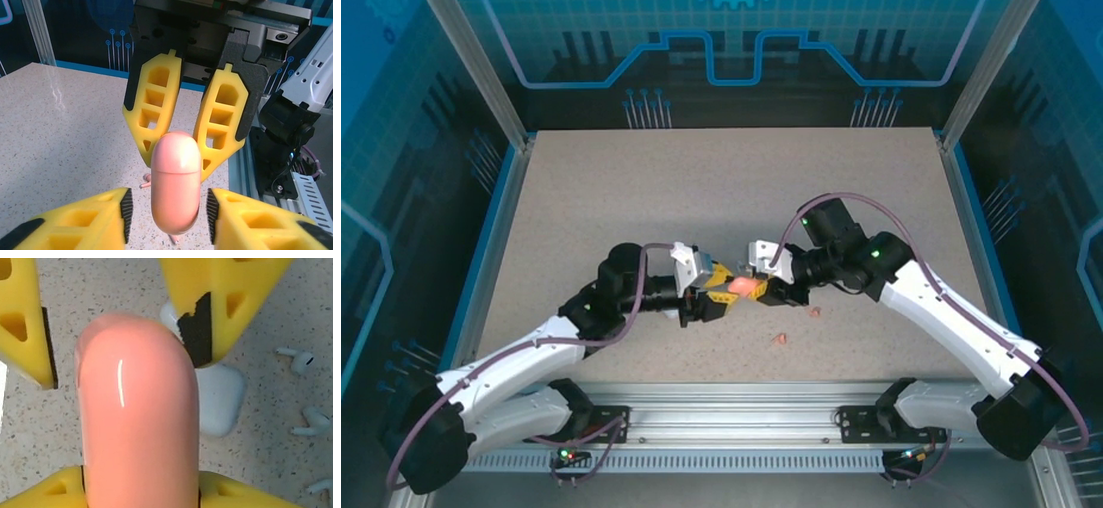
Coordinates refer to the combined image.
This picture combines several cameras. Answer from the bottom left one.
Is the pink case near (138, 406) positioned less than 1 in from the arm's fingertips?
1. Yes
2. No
2.
